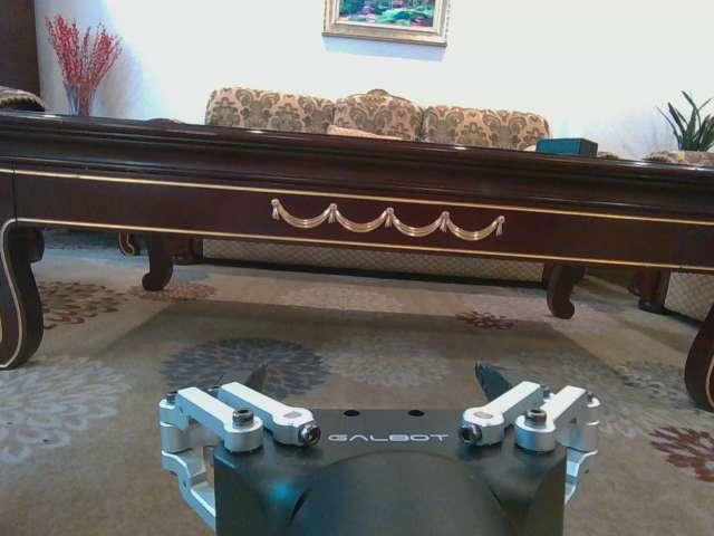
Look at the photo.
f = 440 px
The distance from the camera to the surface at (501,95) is 2.84 m.
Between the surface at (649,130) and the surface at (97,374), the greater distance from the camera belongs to the surface at (649,130).
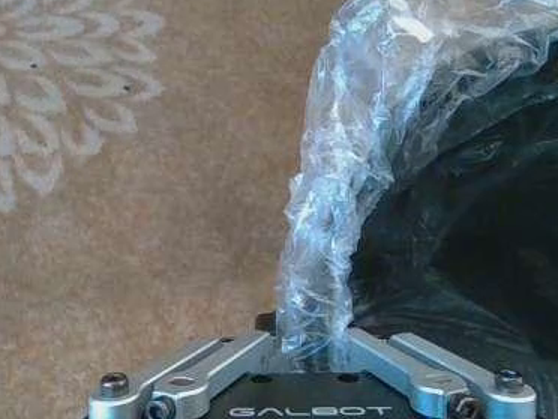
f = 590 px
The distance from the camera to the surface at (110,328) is 0.47 m.
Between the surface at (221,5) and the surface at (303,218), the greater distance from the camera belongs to the surface at (221,5).
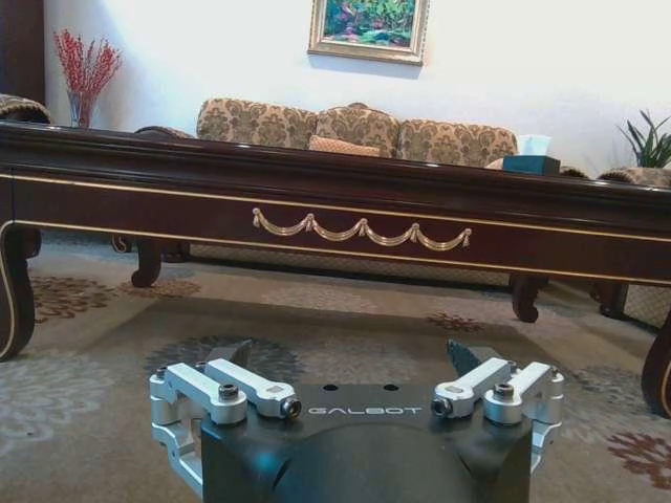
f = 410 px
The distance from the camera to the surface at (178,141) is 0.79 m.
